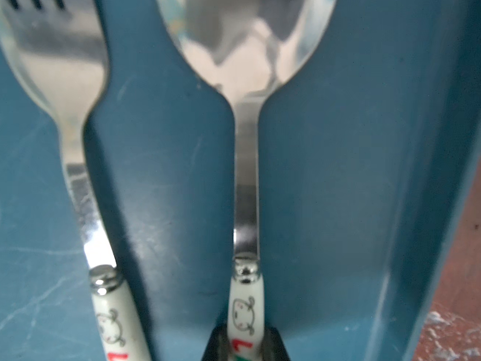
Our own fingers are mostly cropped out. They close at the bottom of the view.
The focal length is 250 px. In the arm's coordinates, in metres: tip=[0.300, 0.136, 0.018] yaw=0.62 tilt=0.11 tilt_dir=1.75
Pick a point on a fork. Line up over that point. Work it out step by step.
Fork: at (44, 20)
Going straight down, the gripper lands at: (249, 340)
Error right in the image ~ -0.047 m
Error up in the image ~ 0.096 m
Image right, in the arm's axes = (cos(yaw), sin(yaw)) = (cos(0.62), sin(0.62)) = (0.814, 0.581)
Image up, in the arm's axes = (-sin(yaw), cos(yaw)) = (-0.581, 0.814)
Move = error right * image right + error up * image up = -0.047 * (0.814, 0.581) + 0.096 * (-0.581, 0.814) = (-0.094, 0.051) m
Goal = tip + move = (0.300, 0.136) + (-0.094, 0.051) = (0.206, 0.187) m
Length of the move = sqrt((-0.094)**2 + 0.051**2) = 0.107 m
Lined up to begin with (within 0.02 m)? 0.107 >= 0.02, so no
